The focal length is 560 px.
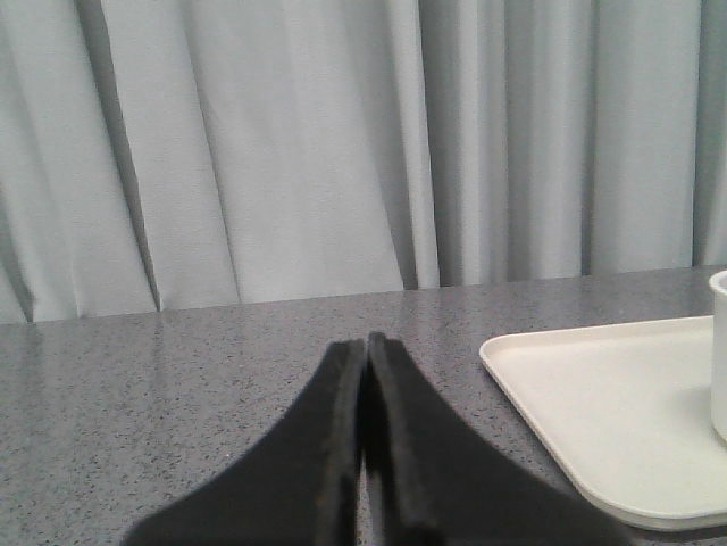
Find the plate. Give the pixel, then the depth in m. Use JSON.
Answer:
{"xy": [613, 411], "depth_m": 0.348}

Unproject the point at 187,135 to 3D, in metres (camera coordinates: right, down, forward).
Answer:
(-0.184, -0.117, 0.584)

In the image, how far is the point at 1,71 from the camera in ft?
1.88

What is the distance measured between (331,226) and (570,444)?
37.5cm

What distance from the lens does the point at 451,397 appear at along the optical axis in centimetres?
38.3

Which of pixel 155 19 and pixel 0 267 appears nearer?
pixel 155 19

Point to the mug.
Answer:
(718, 354)

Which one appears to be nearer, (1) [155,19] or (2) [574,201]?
(1) [155,19]

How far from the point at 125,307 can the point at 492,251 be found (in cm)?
42.9

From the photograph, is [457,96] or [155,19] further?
[457,96]

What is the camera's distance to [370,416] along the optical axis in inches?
4.13

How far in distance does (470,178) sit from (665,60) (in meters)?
0.25

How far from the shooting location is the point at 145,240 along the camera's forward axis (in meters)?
0.62

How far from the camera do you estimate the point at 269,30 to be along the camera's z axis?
23.14 inches

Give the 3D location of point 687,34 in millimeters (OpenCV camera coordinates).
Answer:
(356, -234, 618)

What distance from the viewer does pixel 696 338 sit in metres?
0.45

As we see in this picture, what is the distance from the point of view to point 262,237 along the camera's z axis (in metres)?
0.63

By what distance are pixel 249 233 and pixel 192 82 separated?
0.17 metres

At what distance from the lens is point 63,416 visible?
39.4 cm
